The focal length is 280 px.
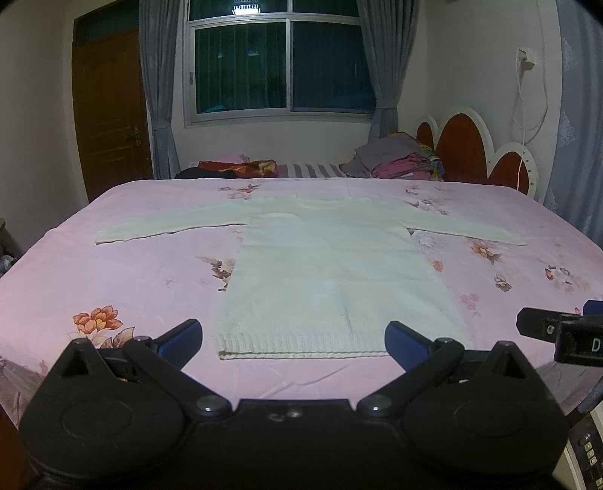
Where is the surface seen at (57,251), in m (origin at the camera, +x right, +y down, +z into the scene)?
(-0.574, -0.010, 0.498)

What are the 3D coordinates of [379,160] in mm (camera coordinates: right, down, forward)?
(604, -679, 1845)

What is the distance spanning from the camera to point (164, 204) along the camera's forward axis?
75.3cm

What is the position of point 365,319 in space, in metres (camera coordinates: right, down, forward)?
(0.100, 0.089, 0.380)

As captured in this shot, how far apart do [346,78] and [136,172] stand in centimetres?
205.9

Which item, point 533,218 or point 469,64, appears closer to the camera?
point 533,218

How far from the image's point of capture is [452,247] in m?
0.569

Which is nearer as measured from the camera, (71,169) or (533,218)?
(533,218)

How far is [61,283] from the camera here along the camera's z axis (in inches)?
16.07

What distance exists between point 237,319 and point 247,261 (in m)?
0.153

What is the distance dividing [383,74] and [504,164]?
1.311 meters

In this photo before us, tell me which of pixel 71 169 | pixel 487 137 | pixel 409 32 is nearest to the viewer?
pixel 487 137

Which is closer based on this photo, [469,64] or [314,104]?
[469,64]

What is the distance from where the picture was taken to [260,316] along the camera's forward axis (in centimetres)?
38.3

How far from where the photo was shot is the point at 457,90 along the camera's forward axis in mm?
1545

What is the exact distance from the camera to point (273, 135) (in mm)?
2229

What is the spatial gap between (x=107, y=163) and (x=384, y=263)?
2693 mm

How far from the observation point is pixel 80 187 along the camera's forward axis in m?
2.180

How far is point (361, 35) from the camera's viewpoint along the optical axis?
1821 mm

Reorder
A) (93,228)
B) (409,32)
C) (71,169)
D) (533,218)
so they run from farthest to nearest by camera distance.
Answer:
(71,169) > (409,32) > (533,218) > (93,228)

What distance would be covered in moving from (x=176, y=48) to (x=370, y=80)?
1.682 m

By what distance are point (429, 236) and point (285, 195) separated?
0.426 metres

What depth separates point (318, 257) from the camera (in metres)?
0.522
